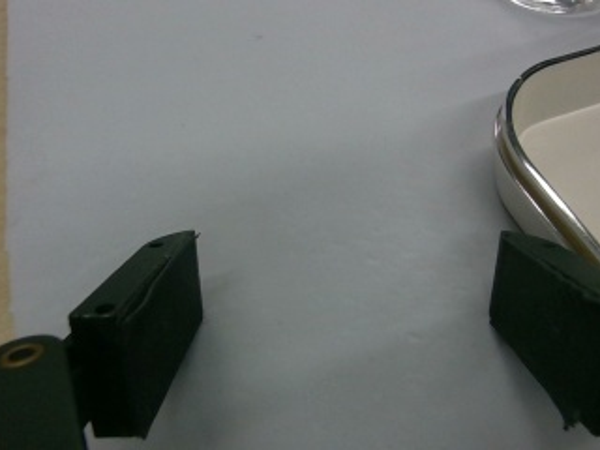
point <83, 274> depth estimate:
12 centimeters
point <120, 70> observed depth:
16 centimeters
point <120, 70> → point <90, 349> length:
13 centimeters
further back: point <90, 349> or point <304, 98>:
Point <304, 98>
point <257, 357> depth value:
11 centimeters
point <291, 192> → point <83, 105> length:
9 centimeters
point <291, 192>/point <83, 105> closer to camera:
Point <291, 192>
